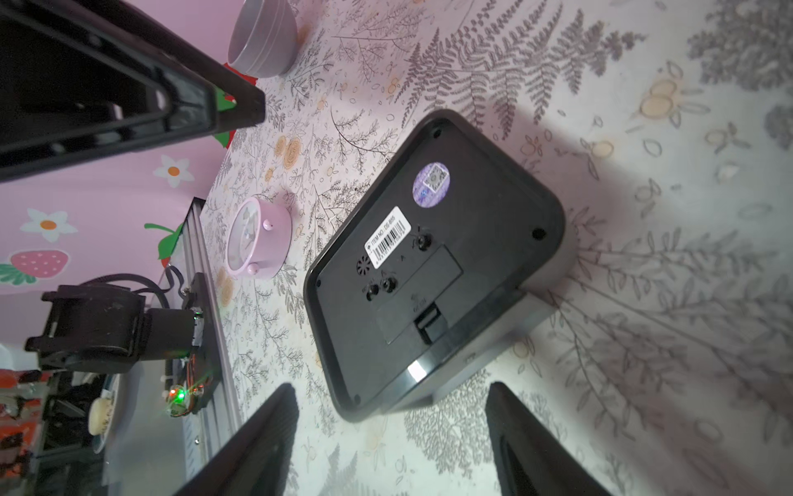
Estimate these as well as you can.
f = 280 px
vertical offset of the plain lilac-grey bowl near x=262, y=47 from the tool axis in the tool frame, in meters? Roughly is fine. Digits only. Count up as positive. 0.14
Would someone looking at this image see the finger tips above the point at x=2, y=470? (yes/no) yes
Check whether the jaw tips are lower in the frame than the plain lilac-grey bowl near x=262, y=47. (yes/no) yes
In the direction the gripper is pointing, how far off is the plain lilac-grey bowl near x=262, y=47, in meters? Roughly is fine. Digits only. 0.36
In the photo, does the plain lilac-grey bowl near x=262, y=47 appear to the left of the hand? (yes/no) yes
